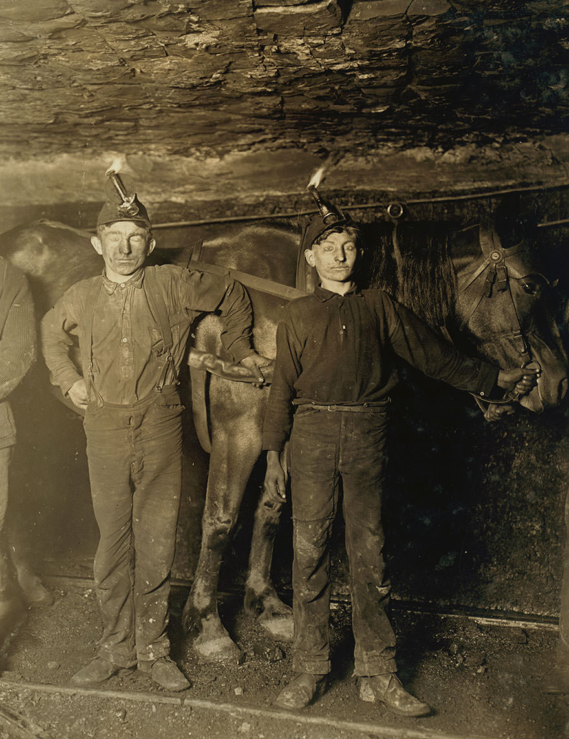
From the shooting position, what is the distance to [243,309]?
384cm

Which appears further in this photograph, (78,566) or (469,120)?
(78,566)

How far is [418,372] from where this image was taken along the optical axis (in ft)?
14.0

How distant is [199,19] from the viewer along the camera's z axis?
3.05m

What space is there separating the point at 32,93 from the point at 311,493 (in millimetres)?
2671

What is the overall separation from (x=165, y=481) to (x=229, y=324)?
92 centimetres

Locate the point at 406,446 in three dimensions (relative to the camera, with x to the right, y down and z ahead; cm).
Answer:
(77, 49, 441)

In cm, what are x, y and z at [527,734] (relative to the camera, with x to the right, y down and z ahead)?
(117, 175, 334)

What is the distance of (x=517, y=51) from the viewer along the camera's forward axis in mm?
3232

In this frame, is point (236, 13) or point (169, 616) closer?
point (236, 13)

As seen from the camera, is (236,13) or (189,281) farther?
(189,281)

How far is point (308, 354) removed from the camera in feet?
11.2

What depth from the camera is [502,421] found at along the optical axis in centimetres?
433

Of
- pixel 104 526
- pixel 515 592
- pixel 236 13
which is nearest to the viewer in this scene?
pixel 236 13

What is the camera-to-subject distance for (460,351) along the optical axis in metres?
3.59

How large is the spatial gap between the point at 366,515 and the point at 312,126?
2349 mm

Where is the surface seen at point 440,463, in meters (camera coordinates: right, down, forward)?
(0.98, 0.59, 4.39)

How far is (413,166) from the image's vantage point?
4531 millimetres

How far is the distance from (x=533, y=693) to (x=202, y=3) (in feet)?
12.1

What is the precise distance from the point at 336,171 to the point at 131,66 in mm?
1596

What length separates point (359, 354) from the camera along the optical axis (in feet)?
11.0

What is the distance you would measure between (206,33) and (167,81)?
0.56 m

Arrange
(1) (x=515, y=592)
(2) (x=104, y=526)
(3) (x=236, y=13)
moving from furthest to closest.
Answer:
(1) (x=515, y=592) → (2) (x=104, y=526) → (3) (x=236, y=13)
